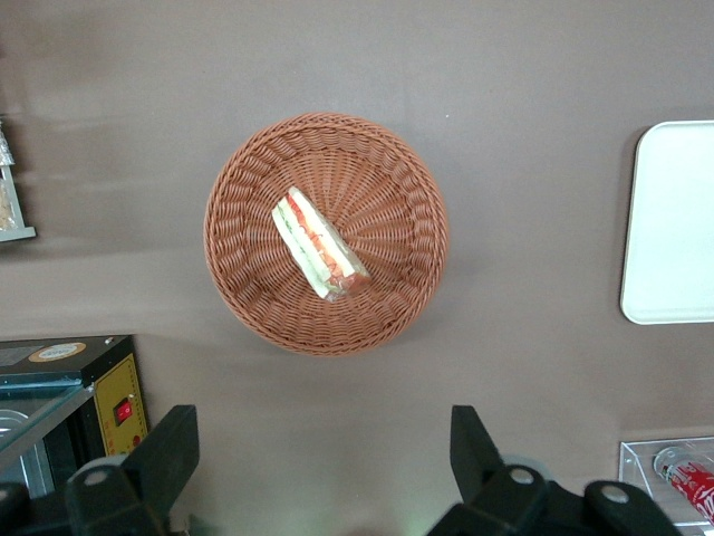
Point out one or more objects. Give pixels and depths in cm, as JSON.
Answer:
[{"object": "cream-beige tray", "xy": [675, 223], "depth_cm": 56.9}, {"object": "black machine", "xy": [67, 381], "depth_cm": 48.1}, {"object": "sandwich", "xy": [318, 245], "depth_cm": 47.8}, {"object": "round reddish-brown wicker basket", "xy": [240, 303], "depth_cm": 54.2}]

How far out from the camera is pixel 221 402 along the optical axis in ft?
2.050

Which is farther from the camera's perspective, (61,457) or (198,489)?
(198,489)

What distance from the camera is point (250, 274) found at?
0.569 meters

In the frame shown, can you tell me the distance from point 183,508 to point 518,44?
805 millimetres

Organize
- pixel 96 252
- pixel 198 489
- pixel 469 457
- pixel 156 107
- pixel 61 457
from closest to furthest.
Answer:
pixel 469 457 < pixel 61 457 < pixel 156 107 < pixel 96 252 < pixel 198 489

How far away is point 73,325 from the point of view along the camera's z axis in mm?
600

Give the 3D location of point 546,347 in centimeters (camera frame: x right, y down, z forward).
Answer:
(26.3, 10.4, 60.9)

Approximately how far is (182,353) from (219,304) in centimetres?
9.2

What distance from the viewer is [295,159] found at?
540 millimetres

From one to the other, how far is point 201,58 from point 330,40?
0.526ft

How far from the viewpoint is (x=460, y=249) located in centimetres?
57.8

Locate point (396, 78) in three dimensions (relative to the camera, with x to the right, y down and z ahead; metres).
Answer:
(0.045, -0.241, 0.533)

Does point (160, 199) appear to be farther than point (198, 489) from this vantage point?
No

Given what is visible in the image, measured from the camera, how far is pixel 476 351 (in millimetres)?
609

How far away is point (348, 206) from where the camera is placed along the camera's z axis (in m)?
0.550

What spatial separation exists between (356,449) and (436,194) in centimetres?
39.0

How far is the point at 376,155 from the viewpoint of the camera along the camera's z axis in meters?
0.526
